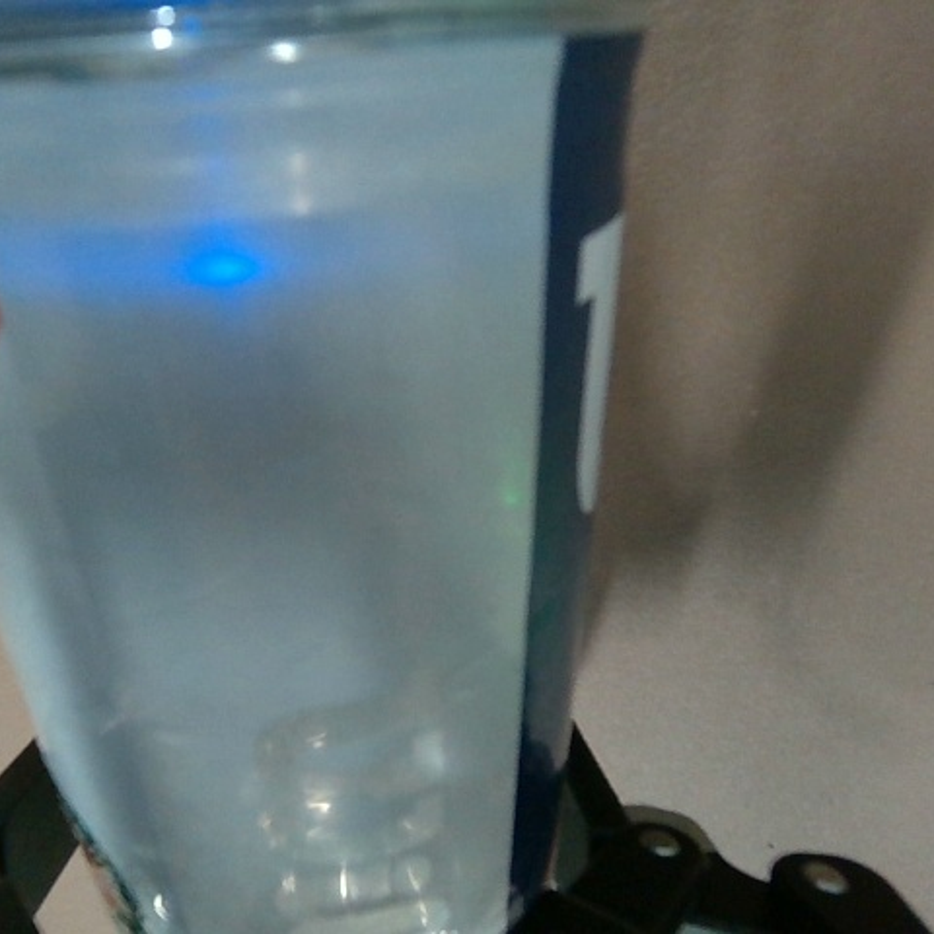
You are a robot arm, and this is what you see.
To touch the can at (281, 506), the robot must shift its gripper 0.2cm to the left, 6.2cm up and 4.8cm back.
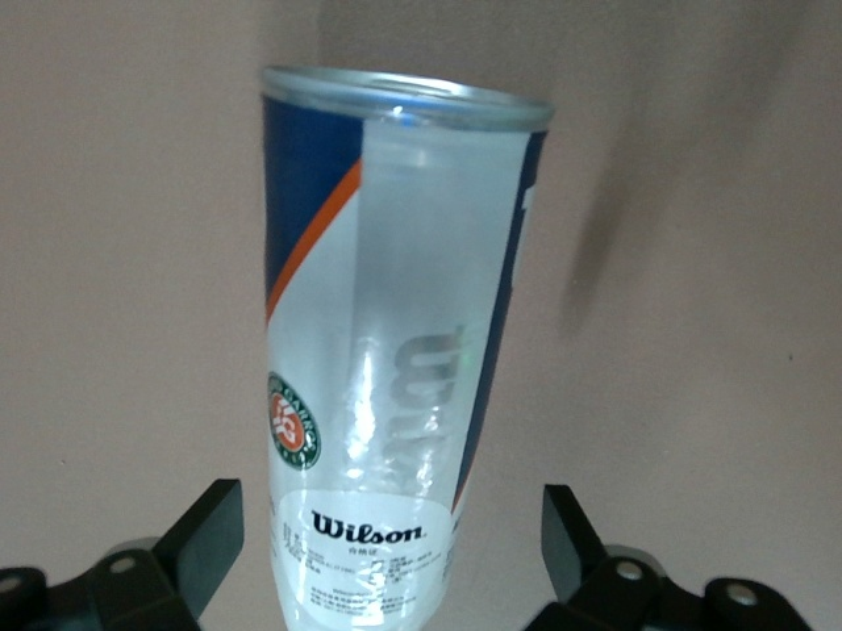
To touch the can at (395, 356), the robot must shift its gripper 0.3cm to the right, 5.7cm up and 3.5cm back.
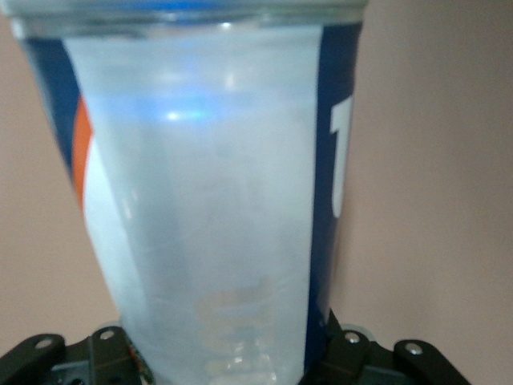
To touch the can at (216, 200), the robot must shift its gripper 0.4cm to the left, 6.5cm up and 5.0cm back.
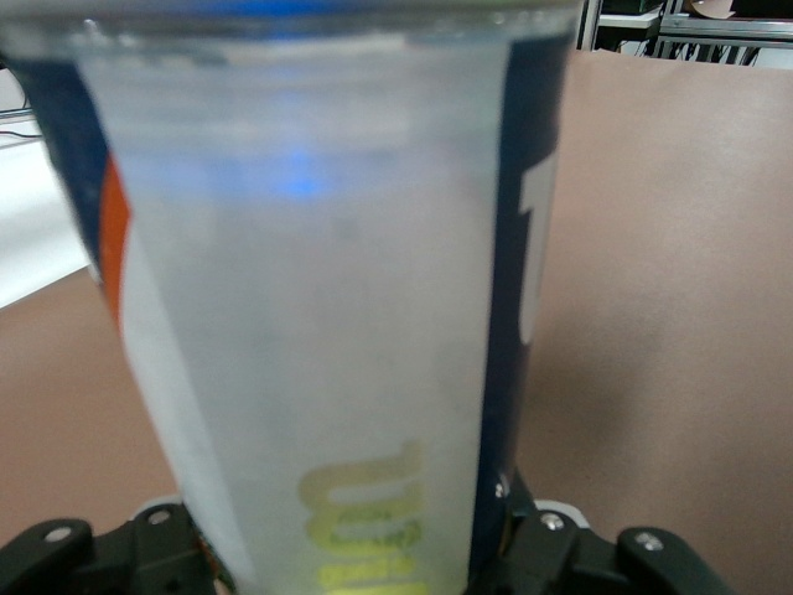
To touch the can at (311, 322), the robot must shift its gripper 0.2cm to the left, 6.8cm up and 9.2cm back.
